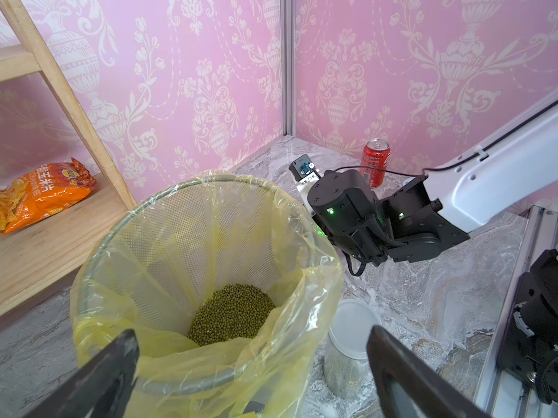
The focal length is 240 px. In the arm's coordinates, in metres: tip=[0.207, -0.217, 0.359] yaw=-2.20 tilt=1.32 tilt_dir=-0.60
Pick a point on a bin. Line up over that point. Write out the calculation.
Bin: pixel (196, 225)
Where the gripper would land: (270, 408)
Offset right in the image ~ -0.100 m
Offset up in the image ~ 0.209 m
Image right, in the arm's axes = (cos(yaw), sin(yaw)) = (cos(-2.20), sin(-2.20)) = (-0.589, -0.808)
Image up, in the arm's axes = (-sin(yaw), cos(yaw)) = (0.808, -0.589)
Move = offset right * image right + offset up * image up = -0.100 * (-0.589, -0.808) + 0.209 * (0.808, -0.589) = (0.228, -0.042) m
Goal = tip + move = (0.207, -0.217) + (0.228, -0.042) = (0.435, -0.259) m
Distance to move = sqrt(0.228**2 + (-0.042)**2) = 0.232 m
Lined up before moving (within 0.02 m)? 0.232 >= 0.02, so no
